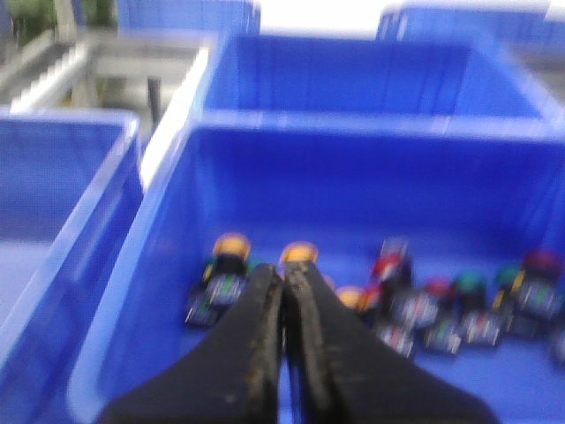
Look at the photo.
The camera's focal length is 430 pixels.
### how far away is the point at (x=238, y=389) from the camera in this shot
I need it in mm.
62 millimeters

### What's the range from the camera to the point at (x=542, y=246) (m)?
0.506 meters

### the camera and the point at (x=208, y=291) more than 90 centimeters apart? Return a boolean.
false

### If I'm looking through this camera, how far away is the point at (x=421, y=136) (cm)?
46.0 centimeters

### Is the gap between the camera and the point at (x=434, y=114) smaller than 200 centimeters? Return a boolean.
true

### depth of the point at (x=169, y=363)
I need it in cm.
39.2 centimeters

